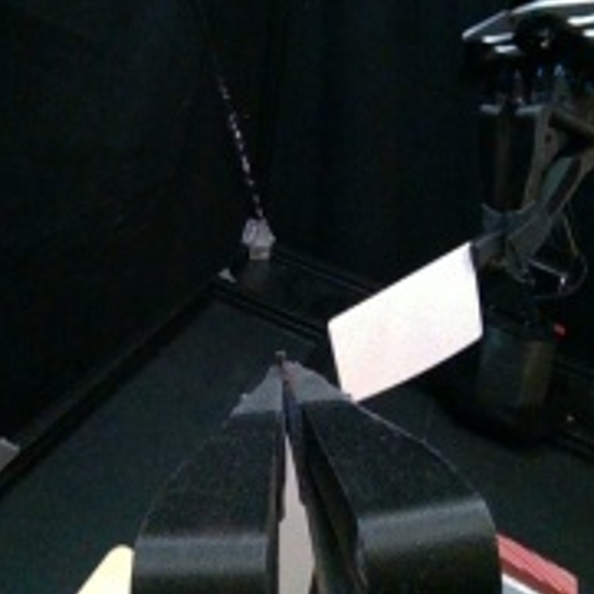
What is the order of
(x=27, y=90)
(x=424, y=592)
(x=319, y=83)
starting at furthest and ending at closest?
(x=319, y=83), (x=27, y=90), (x=424, y=592)

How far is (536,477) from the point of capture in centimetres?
60.1

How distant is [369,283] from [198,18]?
0.42 m

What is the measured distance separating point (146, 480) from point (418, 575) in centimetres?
46.5

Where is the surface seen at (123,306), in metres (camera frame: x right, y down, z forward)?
(-0.204, 0.009, 0.595)

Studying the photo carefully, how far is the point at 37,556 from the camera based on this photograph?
413mm

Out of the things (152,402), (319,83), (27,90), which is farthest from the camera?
(319,83)

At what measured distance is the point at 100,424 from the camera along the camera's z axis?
53.6 centimetres

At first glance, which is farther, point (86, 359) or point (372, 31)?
point (372, 31)

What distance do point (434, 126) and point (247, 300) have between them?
0.34 m

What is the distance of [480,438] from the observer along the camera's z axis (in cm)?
63.7

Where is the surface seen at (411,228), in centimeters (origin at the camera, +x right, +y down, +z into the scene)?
(18.5, -8.3, 83.9)

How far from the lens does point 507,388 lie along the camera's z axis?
25.32 inches

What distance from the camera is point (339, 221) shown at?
883 millimetres

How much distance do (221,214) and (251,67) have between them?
0.563 feet

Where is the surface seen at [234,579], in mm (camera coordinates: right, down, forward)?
(-9, 29, 70)

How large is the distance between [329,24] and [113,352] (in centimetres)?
50.3

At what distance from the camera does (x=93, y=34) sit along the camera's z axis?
1.543 ft

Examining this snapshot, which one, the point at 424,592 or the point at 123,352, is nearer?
the point at 424,592

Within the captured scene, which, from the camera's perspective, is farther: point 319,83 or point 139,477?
point 319,83

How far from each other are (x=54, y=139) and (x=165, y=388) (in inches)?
9.71

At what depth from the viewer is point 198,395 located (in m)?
0.60

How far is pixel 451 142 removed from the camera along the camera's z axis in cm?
78.6
